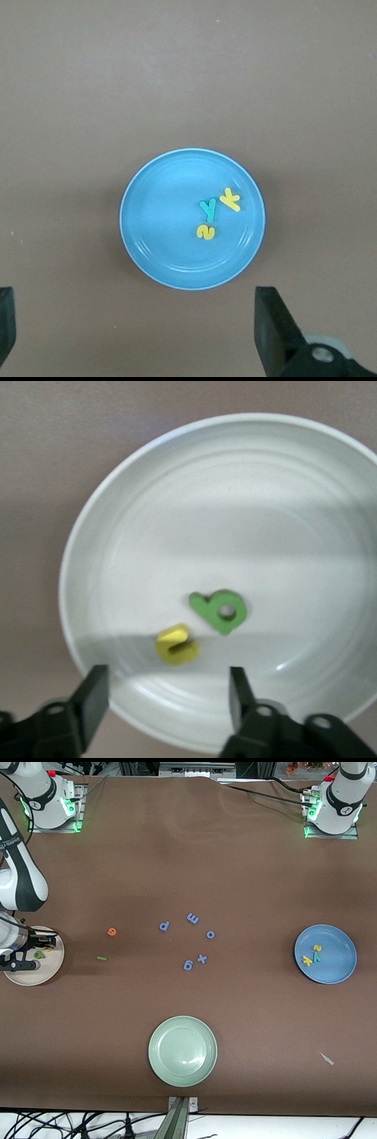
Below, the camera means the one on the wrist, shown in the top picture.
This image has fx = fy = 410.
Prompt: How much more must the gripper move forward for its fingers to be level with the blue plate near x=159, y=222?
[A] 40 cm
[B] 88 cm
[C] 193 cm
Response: A

